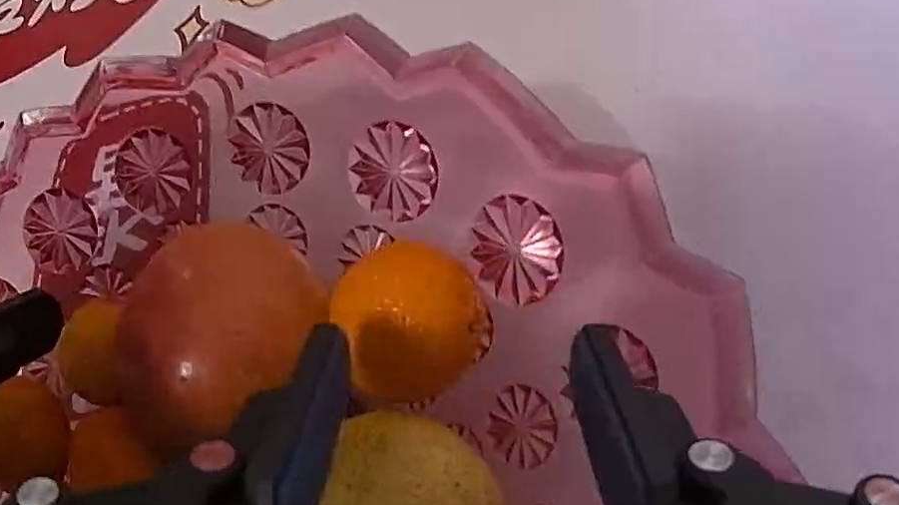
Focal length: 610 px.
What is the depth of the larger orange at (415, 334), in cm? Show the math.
True span ~ 3.9 cm
Opposite edges: (384, 245), (436, 394)
Span in pixels = sqrt((436 - 384)**2 + (394 - 245)**2) = 158 px
Depth = focal length * true span / span in pixels = 610 * 3.9 / 158 = 15.1 cm
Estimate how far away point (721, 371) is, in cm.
11.4
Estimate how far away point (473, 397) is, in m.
0.163
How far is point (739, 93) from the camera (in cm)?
22.7
